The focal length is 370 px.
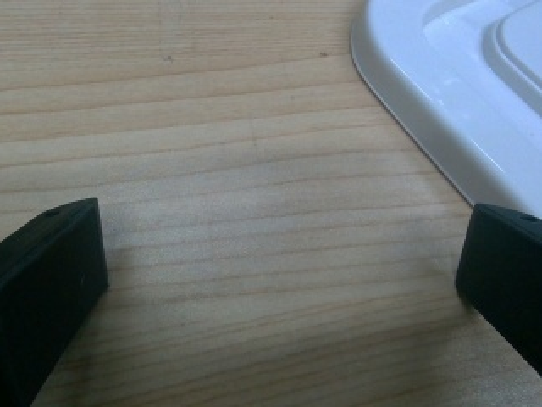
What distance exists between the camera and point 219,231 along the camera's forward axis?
0.340 ft

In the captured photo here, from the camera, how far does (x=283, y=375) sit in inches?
3.52

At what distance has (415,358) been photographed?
9.3cm

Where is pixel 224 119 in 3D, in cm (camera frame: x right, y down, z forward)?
(-1.5, -2.8, 12.0)

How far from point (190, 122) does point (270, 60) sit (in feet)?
0.13

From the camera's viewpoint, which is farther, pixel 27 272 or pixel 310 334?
pixel 310 334

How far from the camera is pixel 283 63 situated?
132 mm

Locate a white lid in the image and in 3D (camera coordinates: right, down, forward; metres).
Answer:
[507, 102], at (0.080, -0.034, 0.129)

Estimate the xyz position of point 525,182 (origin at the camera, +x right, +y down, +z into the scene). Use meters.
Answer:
(0.069, -0.006, 0.104)

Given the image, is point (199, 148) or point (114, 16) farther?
point (114, 16)

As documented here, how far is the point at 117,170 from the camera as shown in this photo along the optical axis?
110 millimetres

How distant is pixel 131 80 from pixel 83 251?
0.241 feet

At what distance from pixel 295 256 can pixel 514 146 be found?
70 millimetres

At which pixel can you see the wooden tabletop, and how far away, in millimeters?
[212, 153], 114 millimeters

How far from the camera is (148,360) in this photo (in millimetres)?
89

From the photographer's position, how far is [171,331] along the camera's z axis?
0.301ft

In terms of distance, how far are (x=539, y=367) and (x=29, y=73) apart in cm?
16.3

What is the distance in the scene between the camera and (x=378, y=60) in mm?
124
